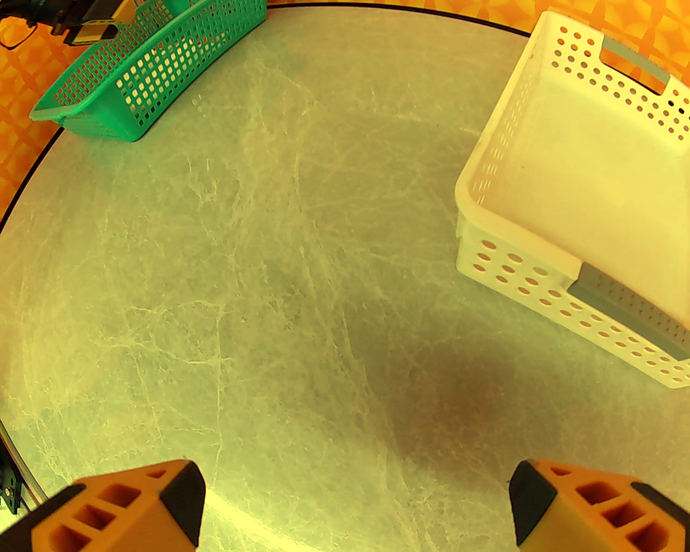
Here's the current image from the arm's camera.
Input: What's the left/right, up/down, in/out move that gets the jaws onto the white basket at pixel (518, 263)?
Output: Right: 82 millimeters; up: 24 millimeters; forward: 98 millimeters.
